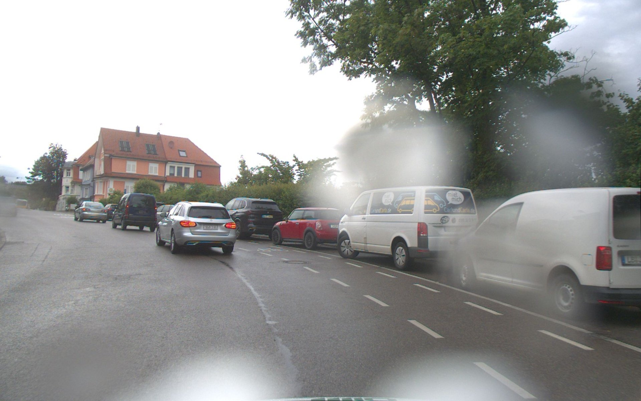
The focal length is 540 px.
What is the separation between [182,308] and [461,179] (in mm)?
13908

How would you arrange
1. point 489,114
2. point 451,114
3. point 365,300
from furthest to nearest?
point 451,114 → point 489,114 → point 365,300

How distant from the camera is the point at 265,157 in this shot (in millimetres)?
37669

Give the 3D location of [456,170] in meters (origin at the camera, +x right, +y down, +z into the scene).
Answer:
(5.04, -0.99, 20.73)

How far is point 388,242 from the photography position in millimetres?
13709

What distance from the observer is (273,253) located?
1778cm

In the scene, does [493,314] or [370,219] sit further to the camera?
[370,219]

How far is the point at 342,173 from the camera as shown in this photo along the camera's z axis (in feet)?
117

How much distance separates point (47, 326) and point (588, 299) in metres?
7.14

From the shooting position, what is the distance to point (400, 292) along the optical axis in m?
9.99

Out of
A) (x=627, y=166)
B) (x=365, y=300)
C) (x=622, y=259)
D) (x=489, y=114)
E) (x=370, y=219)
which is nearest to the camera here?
(x=622, y=259)

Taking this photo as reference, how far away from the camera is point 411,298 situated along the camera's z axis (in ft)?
30.4

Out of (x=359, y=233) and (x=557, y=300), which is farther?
(x=359, y=233)

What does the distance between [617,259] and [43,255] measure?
1422 centimetres

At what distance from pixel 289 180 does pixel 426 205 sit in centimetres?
2433

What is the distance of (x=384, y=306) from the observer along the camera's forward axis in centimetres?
851

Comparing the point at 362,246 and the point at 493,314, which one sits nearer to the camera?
the point at 493,314

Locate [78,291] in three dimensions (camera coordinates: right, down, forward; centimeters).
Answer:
(-439, 160, 959)

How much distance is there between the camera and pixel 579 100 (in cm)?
1878

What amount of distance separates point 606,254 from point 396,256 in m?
6.70

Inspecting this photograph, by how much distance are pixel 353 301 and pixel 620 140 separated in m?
7.51

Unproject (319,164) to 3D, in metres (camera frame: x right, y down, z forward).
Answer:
(-0.34, -1.75, 30.66)

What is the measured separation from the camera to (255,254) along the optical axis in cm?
1692
